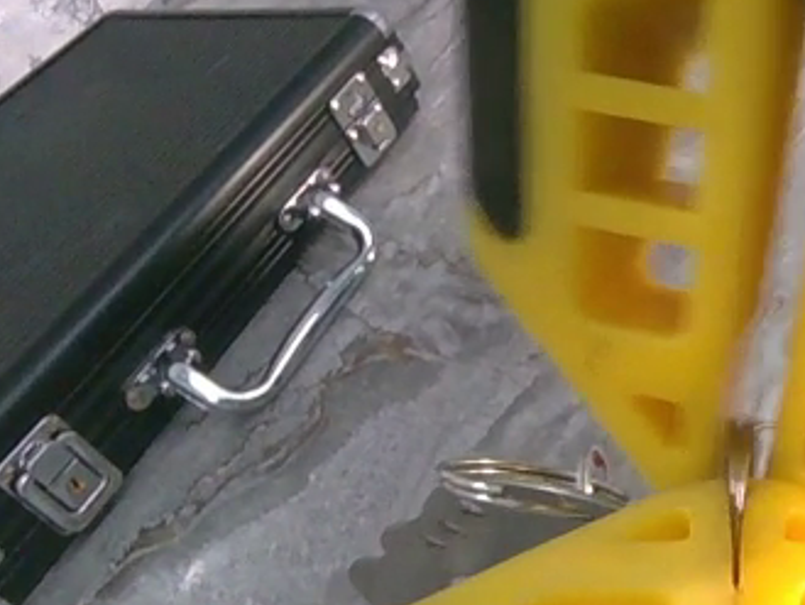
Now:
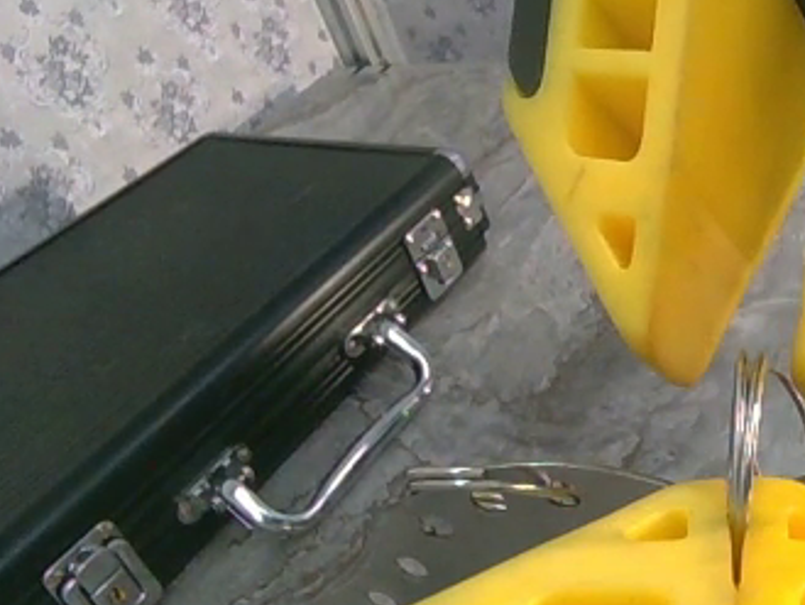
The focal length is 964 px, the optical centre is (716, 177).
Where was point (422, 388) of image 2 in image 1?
[366, 255]
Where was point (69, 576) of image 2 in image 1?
[21, 472]
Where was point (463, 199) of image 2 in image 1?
[388, 60]
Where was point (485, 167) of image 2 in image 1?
[412, 26]
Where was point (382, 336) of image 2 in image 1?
[318, 208]
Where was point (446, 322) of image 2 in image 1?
[384, 187]
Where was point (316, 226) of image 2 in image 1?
[234, 100]
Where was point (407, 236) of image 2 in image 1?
[332, 102]
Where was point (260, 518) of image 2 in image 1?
[214, 399]
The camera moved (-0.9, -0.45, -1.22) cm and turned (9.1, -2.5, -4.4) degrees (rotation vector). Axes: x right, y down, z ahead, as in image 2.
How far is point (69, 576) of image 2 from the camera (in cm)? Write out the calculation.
Match in image 1: (21, 472)
Lens distortion: too large to triangulate
Estimated depth ≈ 32.5 cm
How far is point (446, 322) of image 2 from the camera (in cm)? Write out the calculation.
Match in image 1: (384, 187)
Lens distortion: small
Without the rotation = (384, 187) rotated by (-9.1, 2.5, 4.4) degrees = (421, 316)
Disparity in x = 421 − 446 = -25 px
Pixels from centre = 421 − 716 = -295 px
Depth = (focal length × move right − pixels from centre × move ahead) / disparity = (964 × (-0.9) − (-295) × (-1.22)) / (-25) = (-867.6 − 359.9) / (-25) = -1227.5 / (-25) = 49.1 cm
